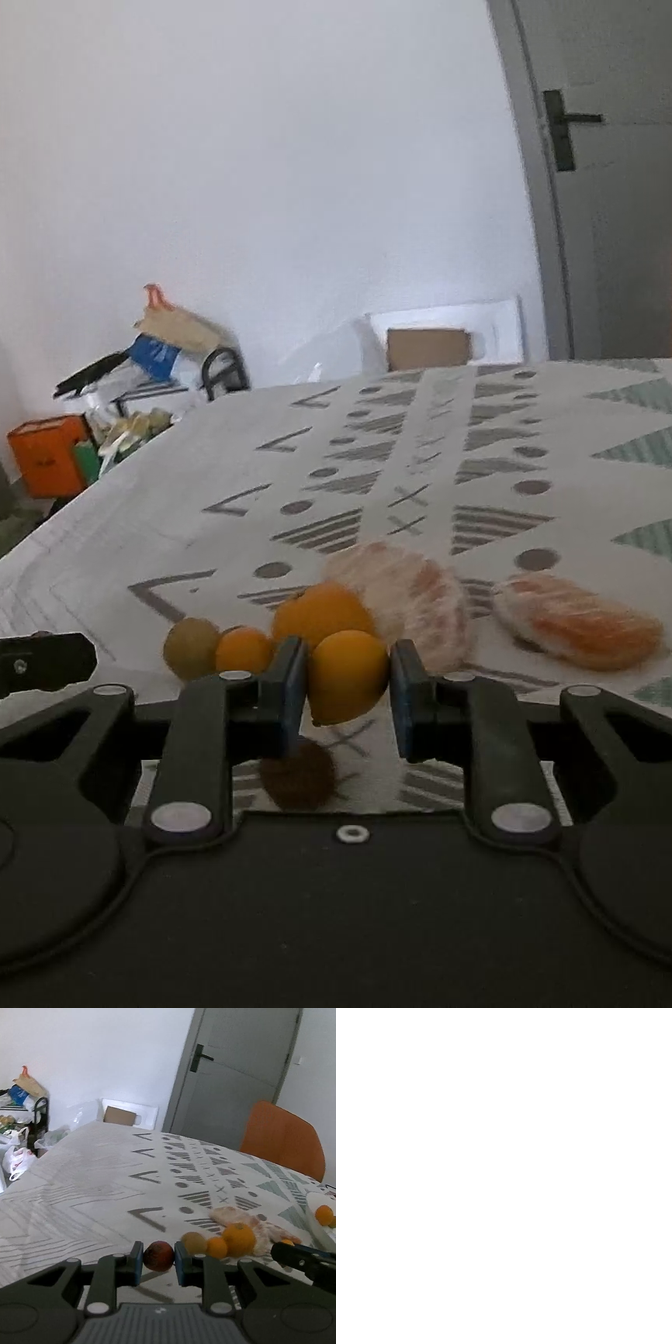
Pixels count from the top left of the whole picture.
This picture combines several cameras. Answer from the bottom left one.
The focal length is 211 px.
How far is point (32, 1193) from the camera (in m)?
0.222
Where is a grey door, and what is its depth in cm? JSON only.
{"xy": [232, 1070], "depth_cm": 139.2}
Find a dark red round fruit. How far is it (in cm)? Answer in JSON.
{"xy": [159, 1256], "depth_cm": 13.0}
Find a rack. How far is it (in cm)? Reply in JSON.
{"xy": [6, 1126], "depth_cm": 127.6}
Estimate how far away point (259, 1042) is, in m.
1.225
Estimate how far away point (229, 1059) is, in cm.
133.9
